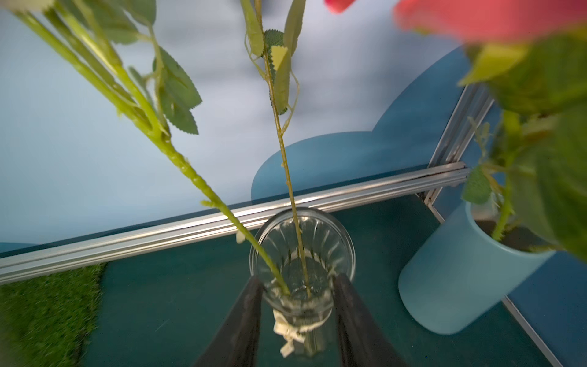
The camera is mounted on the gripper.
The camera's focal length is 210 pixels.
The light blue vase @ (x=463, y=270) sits 9 inches from the gripper's fingertips.
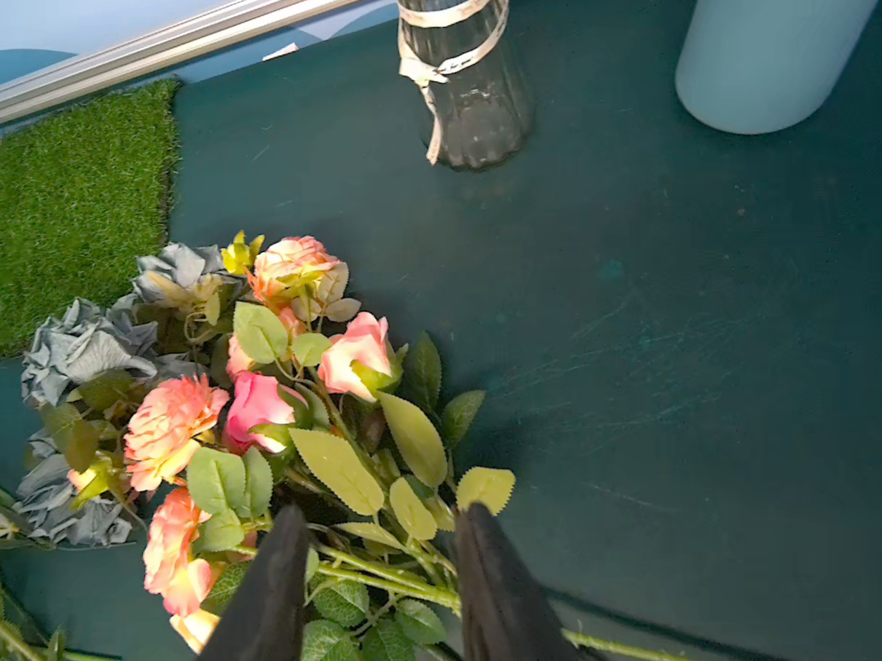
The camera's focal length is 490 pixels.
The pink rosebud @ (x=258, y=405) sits 10 inches from the gripper's fingertips.
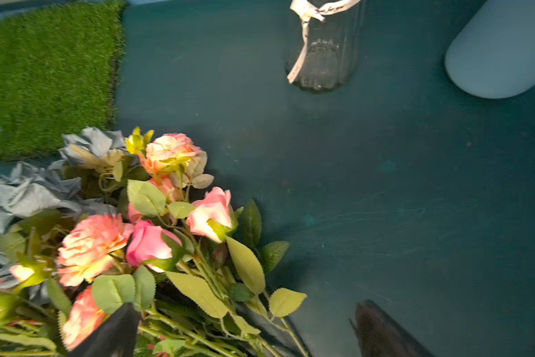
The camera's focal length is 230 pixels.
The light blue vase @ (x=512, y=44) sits 14 inches from the gripper's fingertips.
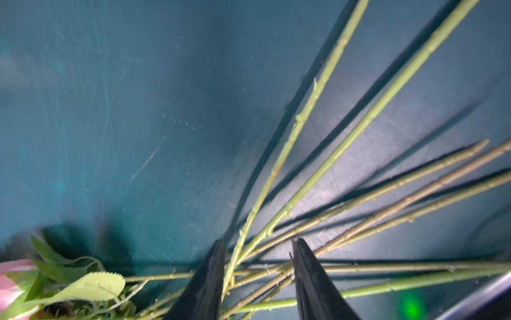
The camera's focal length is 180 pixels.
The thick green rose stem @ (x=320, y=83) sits 4 inches from the gripper's fingertips.
